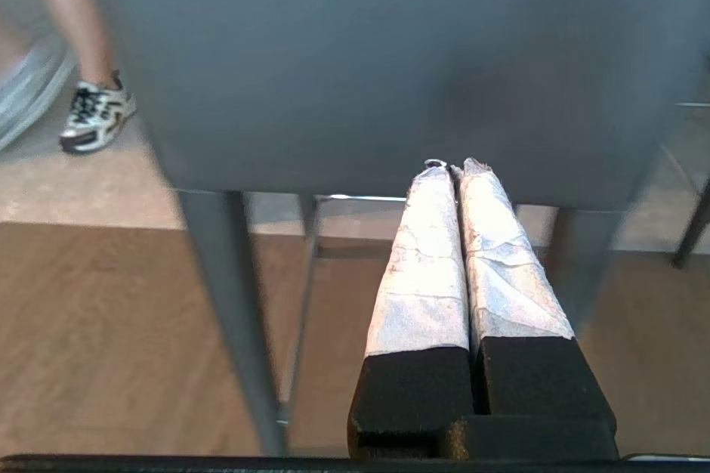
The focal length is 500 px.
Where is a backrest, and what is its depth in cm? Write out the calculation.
Pixel: (343, 52)
Opposite edges: (125, 69), (694, 69)
Span in the image = 694 − 125 = 569 px
Actual span ≈ 35.2 cm
Distance from the camera = focal length × actual span ÷ span in the image = 500 × 35.2 ÷ 569 = 30.9 cm
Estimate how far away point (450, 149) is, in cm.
34.6
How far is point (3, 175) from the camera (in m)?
1.20
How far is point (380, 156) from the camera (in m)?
0.35
